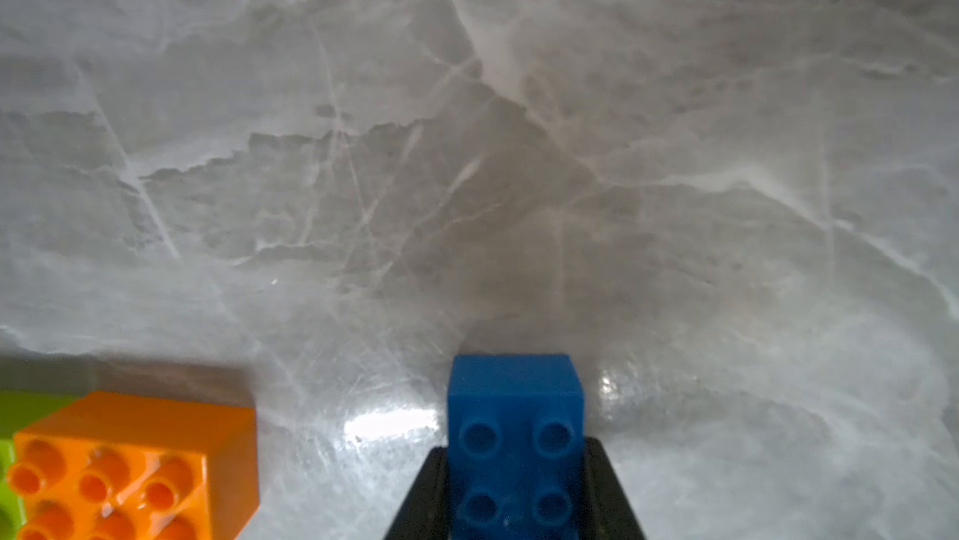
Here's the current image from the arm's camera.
- A guess about which side of the orange brick at (132,473) the blue brick at (514,396) is on turned out incorrect. Which side was guessed, right or left?
[A] left
[B] right
- [A]
- If the orange brick at (132,473) is handed over to where the blue brick at (514,396) sits, which way does it travel in the image, right or left?
[A] right
[B] left
- [A]
